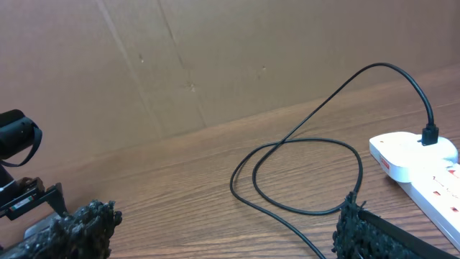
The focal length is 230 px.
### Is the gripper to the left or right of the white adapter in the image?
left

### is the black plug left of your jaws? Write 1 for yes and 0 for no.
0

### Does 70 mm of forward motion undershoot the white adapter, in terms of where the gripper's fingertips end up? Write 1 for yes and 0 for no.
1

